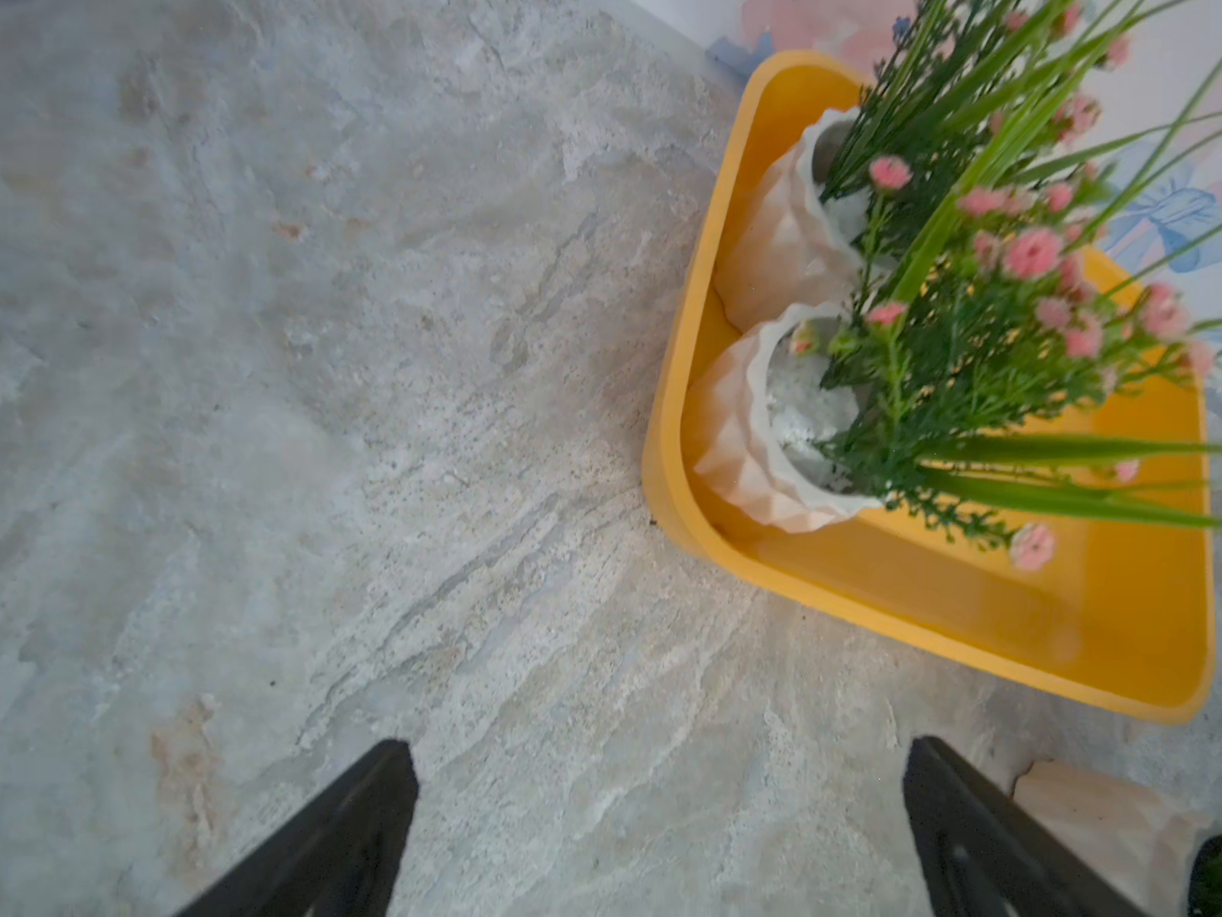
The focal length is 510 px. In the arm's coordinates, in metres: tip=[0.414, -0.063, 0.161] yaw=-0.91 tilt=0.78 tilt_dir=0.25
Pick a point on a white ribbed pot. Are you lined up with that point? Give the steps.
White ribbed pot: at (741, 463)
Spot straight below the gripper: (543, 663)
Error right in the picture ≈ 0.065 m
Error up in the picture ≈ 0.074 m
Picture right, in the arm's axes = (cos(yaw), sin(yaw)) = (cos(-0.91), sin(-0.91)) = (0.614, -0.790)
Picture up, in the arm's axes = (-sin(yaw), cos(yaw)) = (0.790, 0.614)
Move = error right × picture right + error up × picture up = 0.065 × (0.614, -0.790) + 0.074 × (0.790, 0.614) = (0.098, -0.006) m
Target = tip + move = (0.414, -0.063) + (0.098, -0.006) = (0.512, -0.069) m
Length of the move = √(0.098² + (-0.006)²) = 0.098 m
Lined up (within 0.02 m)? 0.098 ≥ 0.02, so no
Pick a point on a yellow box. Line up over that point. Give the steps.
Yellow box: at (1097, 628)
Spot straight below the gripper: (543, 663)
Error right in the picture ≈ 0.358 m
Error up in the picture ≈ 0.004 m
Picture right, in the arm's axes = (cos(yaw), sin(yaw)) = (cos(-0.91), sin(-0.91)) = (0.614, -0.790)
Picture up, in the arm's axes = (-sin(yaw), cos(yaw)) = (0.790, 0.614)
Move = error right × picture right + error up × picture up = 0.358 × (0.614, -0.790) + 0.004 × (0.790, 0.614) = (0.223, -0.280) m
Target = tip + move = (0.414, -0.063) + (0.223, -0.280) = (0.637, -0.343) m
Length of the move = √(0.223² + (-0.280)²) = 0.358 m
Already lined up (within 0.02 m)? 0.358 ≥ 0.02, so no
